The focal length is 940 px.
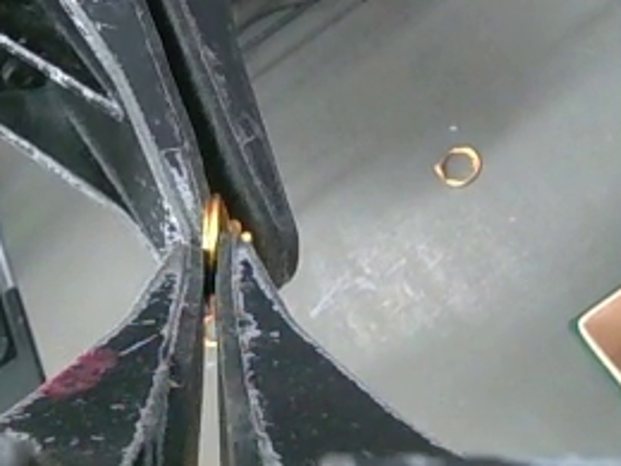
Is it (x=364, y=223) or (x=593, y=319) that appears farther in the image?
(x=364, y=223)

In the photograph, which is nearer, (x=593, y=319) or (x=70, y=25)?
(x=70, y=25)

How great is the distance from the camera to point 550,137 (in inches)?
19.12

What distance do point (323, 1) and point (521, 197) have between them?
19.0 cm

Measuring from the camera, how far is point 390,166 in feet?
1.711

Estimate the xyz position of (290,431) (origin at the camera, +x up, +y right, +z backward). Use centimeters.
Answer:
(-1.6, -0.2, -7.9)

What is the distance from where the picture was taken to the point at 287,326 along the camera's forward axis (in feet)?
0.352

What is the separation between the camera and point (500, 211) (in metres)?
0.485

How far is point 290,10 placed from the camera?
23.31 inches

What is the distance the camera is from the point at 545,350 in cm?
45.1

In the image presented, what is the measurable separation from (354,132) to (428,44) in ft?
0.218

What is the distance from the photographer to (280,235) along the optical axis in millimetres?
168

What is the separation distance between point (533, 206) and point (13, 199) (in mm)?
359

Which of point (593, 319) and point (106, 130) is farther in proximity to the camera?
point (593, 319)

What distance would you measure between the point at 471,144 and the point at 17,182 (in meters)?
0.324

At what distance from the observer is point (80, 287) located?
0.587m

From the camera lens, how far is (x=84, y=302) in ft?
1.908

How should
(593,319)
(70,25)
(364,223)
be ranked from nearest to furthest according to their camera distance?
(70,25) < (593,319) < (364,223)

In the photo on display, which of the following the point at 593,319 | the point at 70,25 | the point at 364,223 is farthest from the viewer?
the point at 364,223

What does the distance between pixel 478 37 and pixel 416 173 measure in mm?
87

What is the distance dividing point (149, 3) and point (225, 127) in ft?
0.088

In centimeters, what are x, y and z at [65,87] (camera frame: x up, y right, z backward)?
(2.9, -4.9, -18.1)

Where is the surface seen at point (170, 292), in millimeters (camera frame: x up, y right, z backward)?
(-7, -17, -116)
